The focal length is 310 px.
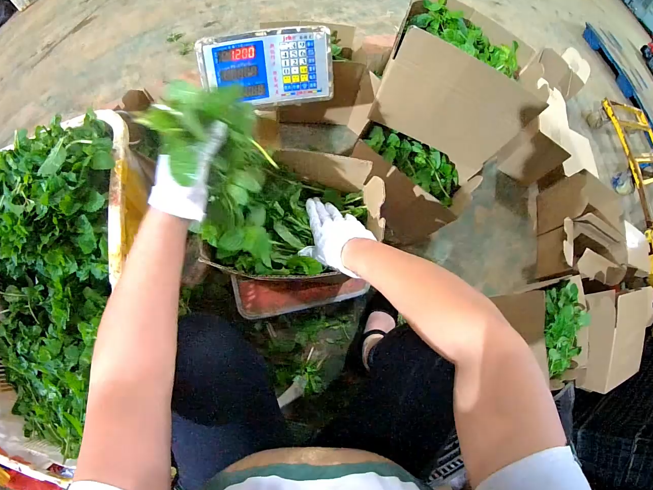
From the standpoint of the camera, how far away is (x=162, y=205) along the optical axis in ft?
0.899

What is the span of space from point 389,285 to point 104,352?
0.978 feet

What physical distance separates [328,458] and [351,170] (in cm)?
40.1

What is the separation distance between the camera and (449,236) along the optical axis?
0.767m

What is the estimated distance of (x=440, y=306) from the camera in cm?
29.2

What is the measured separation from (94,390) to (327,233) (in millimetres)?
371

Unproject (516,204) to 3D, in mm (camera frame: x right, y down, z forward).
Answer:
(650, -128, 912)

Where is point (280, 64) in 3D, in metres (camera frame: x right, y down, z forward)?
(-0.071, -0.317, 0.479)

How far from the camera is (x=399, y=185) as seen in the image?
0.640 metres

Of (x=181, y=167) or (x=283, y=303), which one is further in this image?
(x=283, y=303)

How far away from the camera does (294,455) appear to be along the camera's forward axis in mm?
235

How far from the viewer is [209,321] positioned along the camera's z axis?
67.7 centimetres

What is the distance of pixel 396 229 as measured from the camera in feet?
2.408

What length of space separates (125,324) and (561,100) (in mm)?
1132

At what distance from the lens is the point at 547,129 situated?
2.168ft

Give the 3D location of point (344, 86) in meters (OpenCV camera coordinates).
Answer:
(0.057, -0.401, 0.725)

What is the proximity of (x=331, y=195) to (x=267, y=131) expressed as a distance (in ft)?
0.932

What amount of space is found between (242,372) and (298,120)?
0.667 metres

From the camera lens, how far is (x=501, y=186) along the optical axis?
0.921m
